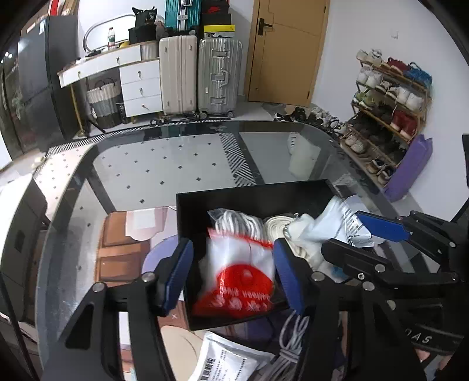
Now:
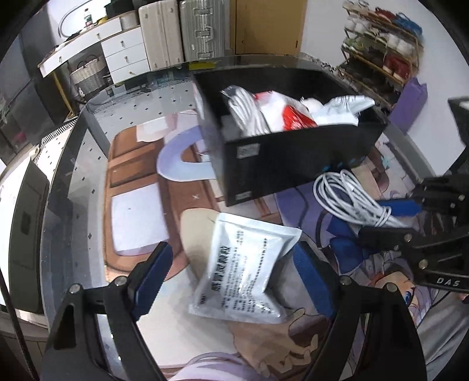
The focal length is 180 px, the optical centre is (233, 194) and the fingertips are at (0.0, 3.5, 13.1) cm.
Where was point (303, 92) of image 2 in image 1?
[298, 206]
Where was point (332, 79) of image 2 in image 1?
[330, 185]
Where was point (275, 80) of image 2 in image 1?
[269, 199]
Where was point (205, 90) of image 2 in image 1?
[186, 214]
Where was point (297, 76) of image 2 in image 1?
[293, 191]
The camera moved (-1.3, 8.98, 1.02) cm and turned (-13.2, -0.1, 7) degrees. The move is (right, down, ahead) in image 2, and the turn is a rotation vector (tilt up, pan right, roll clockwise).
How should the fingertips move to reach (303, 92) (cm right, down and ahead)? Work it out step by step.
Same point in image 1: (298, 206)
Lens distortion: too large to triangulate
Depth by eye: about 20.1 cm
Right of the camera: about 9.4 cm
Down from the camera: about -13.7 cm
Offset = (right, down, depth) - fingertips = (9.4, -13.7, 20.1) - (0.0, 3.5, 13.1) = (9.4, -17.2, 7.0) cm
Is that point where the fingertips would close? no
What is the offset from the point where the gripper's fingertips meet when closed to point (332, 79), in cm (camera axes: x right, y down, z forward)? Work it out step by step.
Same point in image 1: (330, 185)
Lens distortion: too large to triangulate
Depth by eye: about 16.5 cm
Right of the camera: about 12.4 cm
Down from the camera: about -14.4 cm
Offset = (right, down, depth) - fingertips = (12.4, -14.4, 16.5) - (0.0, 3.5, 13.1) = (12.4, -17.9, 3.4) cm
Is that point where the fingertips would close? no
